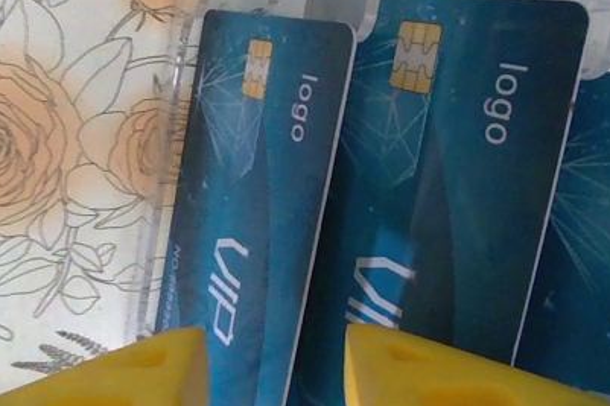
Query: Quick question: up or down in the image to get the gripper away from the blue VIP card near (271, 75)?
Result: Down.
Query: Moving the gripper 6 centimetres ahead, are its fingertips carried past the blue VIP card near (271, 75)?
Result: Yep.
